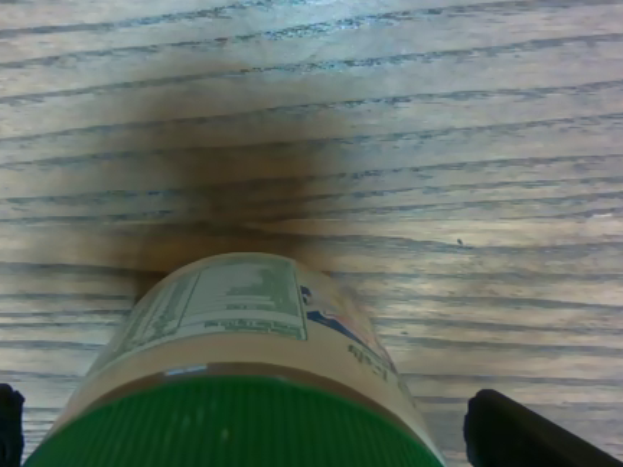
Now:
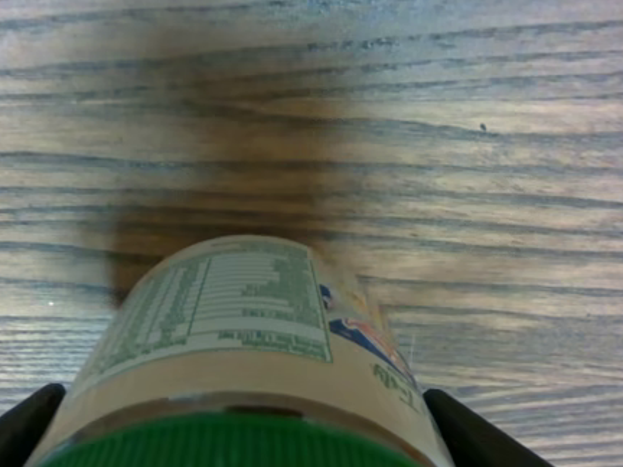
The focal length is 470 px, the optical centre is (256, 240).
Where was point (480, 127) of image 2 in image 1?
[457, 242]
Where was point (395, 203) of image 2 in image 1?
[387, 306]
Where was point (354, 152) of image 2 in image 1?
[349, 263]
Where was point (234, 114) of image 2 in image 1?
[245, 232]
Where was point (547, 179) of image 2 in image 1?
[518, 284]
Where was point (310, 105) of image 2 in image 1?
[311, 225]
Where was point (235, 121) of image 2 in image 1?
[246, 238]
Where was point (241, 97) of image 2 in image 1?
[251, 218]
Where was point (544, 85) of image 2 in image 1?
[509, 207]
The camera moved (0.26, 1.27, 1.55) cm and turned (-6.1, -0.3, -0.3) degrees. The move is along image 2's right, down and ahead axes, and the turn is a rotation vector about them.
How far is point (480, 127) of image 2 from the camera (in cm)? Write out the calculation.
In image 1: (457, 242)
Lens distortion: small
Without the rotation = (457, 242) rotated by (6.1, 0.3, 0.3) degrees = (461, 193)
Disparity in y = 193 - 127 = 66 px
Pixels from centre = 193 - 240 = -47 px
Depth = (focal length * move down - pixels from centre * move ahead) / disparity = (470 * 1.27 - (-47) * 1.55) / 66 = (596.9 - (-72.85)) / 66 = 669.75 / 66 = 10.1 cm
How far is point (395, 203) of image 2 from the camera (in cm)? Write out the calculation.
In image 1: (387, 306)
Lens distortion: small
Without the rotation = (387, 306) rotated by (6.1, 0.3, 0.3) degrees = (388, 256)
Disparity in y = 256 - 203 = 53 px
Pixels from centre = 256 - 240 = 16 px
Depth = (focal length * move down - pixels from centre * move ahead) / disparity = (470 * 1.27 - 16 * 1.55) / 53 = (596.9 - 24.8) / 53 = 572.1 / 53 = 10.8 cm
